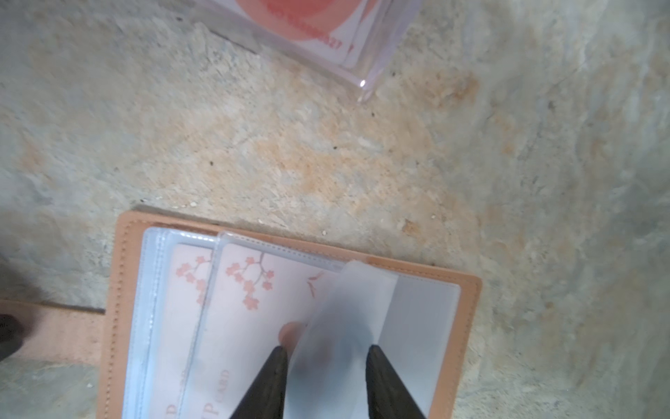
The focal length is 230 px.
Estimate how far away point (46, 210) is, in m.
0.091
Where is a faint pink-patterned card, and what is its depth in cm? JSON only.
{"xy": [192, 258], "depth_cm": 10.0}
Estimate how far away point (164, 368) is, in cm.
10.1
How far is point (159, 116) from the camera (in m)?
0.093
